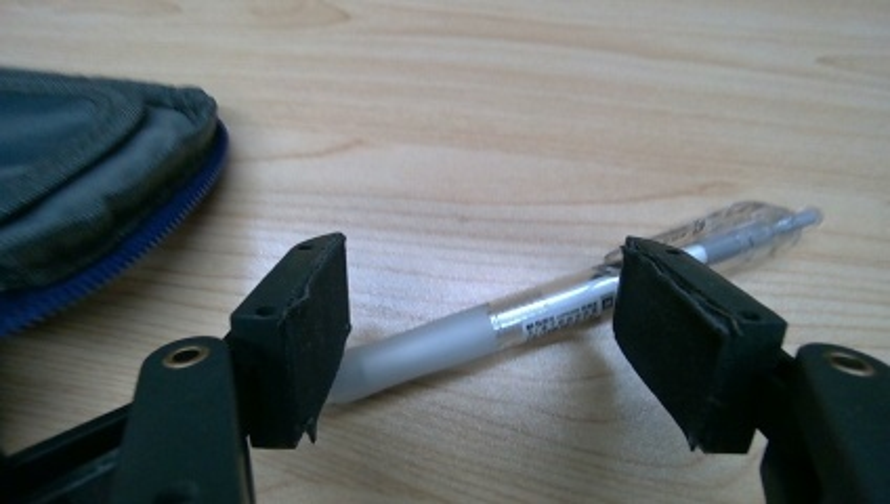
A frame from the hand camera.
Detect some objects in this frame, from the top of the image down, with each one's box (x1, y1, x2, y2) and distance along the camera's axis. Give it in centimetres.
blue pencil case: [0, 69, 227, 336]; 10.3 cm
clear plastic pen: [327, 202, 821, 403]; 12.2 cm

